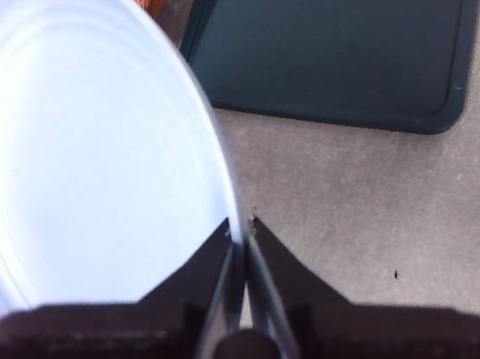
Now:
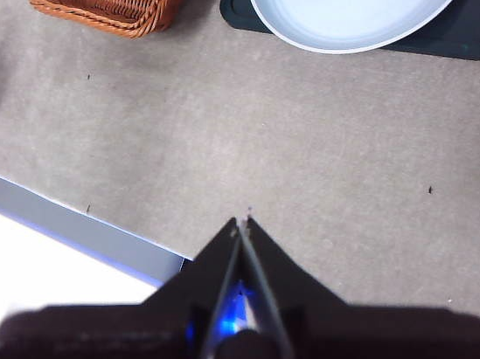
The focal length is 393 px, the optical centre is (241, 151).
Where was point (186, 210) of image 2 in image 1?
hidden
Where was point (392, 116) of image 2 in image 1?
[349, 194]
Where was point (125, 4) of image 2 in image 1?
hidden
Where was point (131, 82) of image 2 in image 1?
hidden
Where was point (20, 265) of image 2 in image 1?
out of view
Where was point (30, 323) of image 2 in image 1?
on the gripper
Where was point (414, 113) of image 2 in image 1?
[372, 191]
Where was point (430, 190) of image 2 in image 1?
[396, 275]
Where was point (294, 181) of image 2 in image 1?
hidden
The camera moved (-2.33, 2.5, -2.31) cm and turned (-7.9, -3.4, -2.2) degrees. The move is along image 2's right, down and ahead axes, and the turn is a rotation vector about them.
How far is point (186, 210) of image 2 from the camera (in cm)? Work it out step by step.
In image 1: hidden, so can't triangulate
Depth ≈ 40.1 cm
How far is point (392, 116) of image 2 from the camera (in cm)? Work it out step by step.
In image 1: (349, 194)
Lens distortion: small
With the camera's turn undone = (349, 194) rotated by (7.9, 3.4, 2.2) degrees = (373, 145)
Parallax in y = 145 − 116 = 29 px
Pixels from centre = 145 − 151 = -6 px
Depth = (focal length × move down − pixels from centre × move ahead) ÷ parallax = (393 × 2.5 − (-6) × (-2.31)) ÷ 29 = (982.5 − 13.86) ÷ 29 = 968.64 ÷ 29 = 33.4 cm
